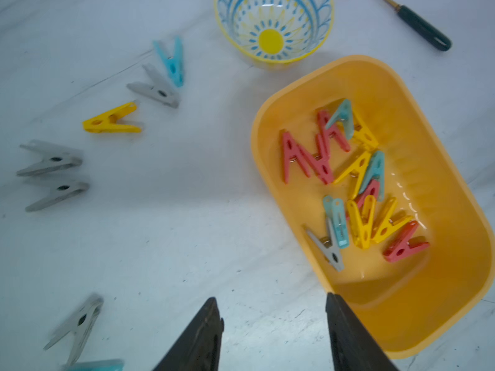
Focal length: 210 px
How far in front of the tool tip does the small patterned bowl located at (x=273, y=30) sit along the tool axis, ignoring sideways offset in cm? 24.8
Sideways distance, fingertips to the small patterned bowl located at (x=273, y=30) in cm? 0.8 to the right
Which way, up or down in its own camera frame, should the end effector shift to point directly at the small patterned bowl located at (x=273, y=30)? up
